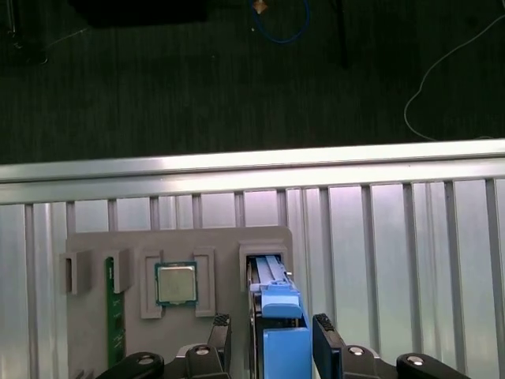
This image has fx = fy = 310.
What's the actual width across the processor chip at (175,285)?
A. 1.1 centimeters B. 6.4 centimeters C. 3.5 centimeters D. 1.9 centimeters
C. 3.5 centimeters
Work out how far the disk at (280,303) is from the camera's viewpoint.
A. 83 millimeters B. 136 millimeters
B. 136 millimeters
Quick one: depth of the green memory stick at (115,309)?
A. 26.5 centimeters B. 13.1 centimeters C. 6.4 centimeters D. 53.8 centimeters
A. 26.5 centimeters
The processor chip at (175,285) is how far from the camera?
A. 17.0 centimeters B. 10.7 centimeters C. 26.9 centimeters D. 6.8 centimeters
C. 26.9 centimeters
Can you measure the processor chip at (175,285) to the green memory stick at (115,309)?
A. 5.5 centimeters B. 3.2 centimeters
A. 5.5 centimeters
